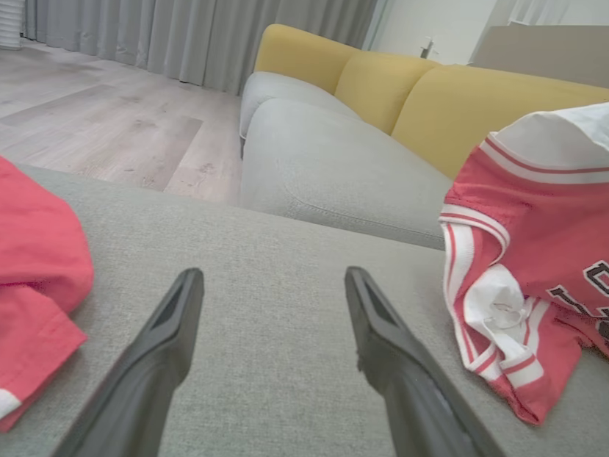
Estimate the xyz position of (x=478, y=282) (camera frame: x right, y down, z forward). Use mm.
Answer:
(134, 42, 287)

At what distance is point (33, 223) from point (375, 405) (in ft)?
0.776

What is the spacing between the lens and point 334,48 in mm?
2588

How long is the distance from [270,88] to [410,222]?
1400 mm

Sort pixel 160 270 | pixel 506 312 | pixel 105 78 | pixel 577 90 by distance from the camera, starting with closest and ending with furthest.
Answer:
pixel 160 270 < pixel 506 312 < pixel 577 90 < pixel 105 78

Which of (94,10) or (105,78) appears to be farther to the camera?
(94,10)

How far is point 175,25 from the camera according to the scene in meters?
3.085

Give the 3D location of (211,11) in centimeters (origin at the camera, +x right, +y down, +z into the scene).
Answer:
(-79.5, -185.1, 308.0)

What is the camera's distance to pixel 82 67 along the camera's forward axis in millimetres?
2560

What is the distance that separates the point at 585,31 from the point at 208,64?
2.843 metres

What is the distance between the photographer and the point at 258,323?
229mm

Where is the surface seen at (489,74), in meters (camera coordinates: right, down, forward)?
(0.580, -0.484, 1.200)

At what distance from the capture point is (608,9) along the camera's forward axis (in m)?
1.449

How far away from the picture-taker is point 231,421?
0.544 feet

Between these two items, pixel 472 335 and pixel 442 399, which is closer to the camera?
pixel 442 399

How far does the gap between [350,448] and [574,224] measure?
272 mm

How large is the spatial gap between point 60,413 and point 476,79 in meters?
1.387

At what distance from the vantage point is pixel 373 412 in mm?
197

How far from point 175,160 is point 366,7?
2671mm

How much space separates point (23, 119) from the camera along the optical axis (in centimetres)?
136.9

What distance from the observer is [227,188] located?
1389 millimetres

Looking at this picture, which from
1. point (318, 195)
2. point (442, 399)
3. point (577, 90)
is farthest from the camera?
point (577, 90)

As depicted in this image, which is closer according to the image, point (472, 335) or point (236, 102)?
point (472, 335)
